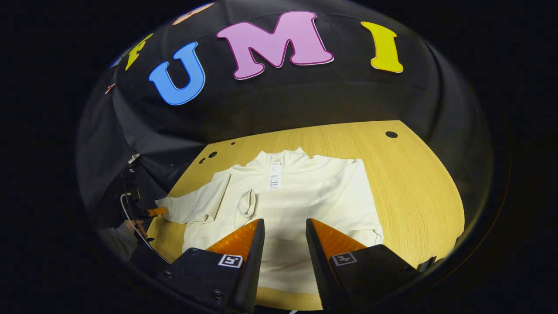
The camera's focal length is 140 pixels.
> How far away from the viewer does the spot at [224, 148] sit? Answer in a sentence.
The spot at [224, 148] sits 71.1 cm from the camera.
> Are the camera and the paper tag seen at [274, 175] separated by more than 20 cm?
Yes
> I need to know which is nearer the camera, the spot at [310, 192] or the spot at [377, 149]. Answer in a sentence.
Measured from the camera, the closer of the spot at [310, 192] and the spot at [377, 149] is the spot at [310, 192].
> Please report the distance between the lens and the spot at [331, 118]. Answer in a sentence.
The distance between the camera and the spot at [331, 118] comes out to 58.3 cm.
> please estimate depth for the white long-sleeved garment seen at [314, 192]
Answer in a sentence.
The distance from the camera to the white long-sleeved garment seen at [314, 192] is 33.5 cm.
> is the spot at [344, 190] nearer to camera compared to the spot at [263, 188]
Yes
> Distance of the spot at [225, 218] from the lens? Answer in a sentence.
From where the picture was taken, the spot at [225, 218] is about 33.5 cm away.
